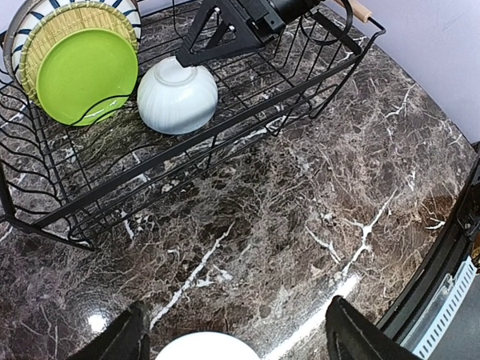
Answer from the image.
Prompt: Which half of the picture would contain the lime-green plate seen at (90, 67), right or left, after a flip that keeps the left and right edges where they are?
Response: left

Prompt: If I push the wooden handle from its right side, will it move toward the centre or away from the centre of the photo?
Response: toward the centre

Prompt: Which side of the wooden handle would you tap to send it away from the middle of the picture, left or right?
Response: left

